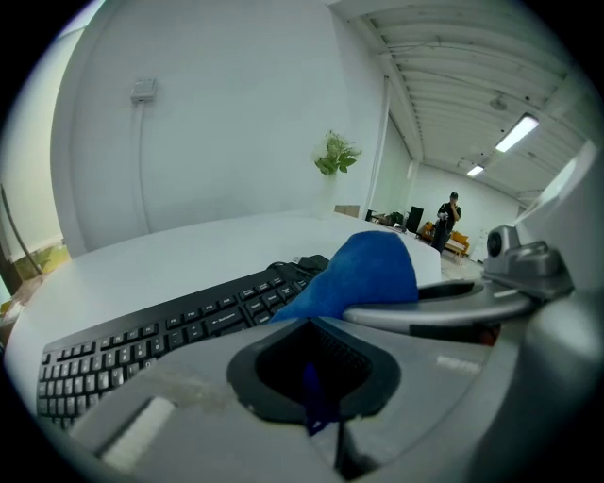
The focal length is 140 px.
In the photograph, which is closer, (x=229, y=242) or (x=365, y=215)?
(x=229, y=242)

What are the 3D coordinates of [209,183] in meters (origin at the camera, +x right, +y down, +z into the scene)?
(-0.388, -0.248, 0.483)

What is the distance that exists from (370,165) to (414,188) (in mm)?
3792

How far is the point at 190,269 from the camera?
0.688ft

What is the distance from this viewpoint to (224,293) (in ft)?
0.464

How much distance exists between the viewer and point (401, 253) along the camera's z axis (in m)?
0.083

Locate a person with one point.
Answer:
(445, 222)

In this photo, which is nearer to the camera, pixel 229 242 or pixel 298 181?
pixel 229 242

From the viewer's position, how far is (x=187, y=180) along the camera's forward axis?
0.420 m

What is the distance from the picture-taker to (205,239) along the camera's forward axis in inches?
12.34

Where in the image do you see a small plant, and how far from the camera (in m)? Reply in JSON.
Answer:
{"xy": [335, 156], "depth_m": 0.404}

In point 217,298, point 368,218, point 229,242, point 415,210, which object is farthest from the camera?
point 415,210

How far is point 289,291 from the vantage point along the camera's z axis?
157mm

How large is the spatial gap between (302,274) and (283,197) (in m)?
0.666

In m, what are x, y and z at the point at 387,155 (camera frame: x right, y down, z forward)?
(1.354, -1.491, 1.942)

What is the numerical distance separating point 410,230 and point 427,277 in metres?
4.468

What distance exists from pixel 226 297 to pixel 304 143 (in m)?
0.857

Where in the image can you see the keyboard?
(161, 335)

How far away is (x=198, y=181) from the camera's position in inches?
17.79

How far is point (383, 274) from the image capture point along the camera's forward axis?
0.274 ft
